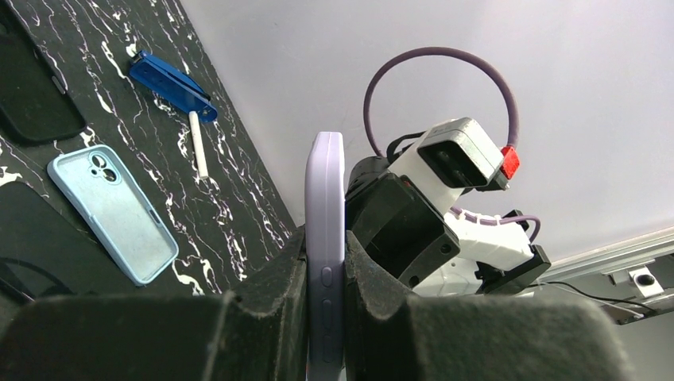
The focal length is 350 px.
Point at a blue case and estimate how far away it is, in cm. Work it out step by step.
Position in the image: (92, 178)
Edges: (73, 152), (162, 269)
Size in the image = √((162 - 73)² + (269 - 152)²) = 147 px
Actual size ≈ 15.3 cm
Distance from the camera = focal length · actual size / size in the image = 350 · 15.3 / 147 = 36.4 cm
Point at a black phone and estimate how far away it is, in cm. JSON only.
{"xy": [40, 117], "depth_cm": 32.8}
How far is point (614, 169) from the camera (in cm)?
68.9
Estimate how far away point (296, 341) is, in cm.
7.8
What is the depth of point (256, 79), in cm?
75.9
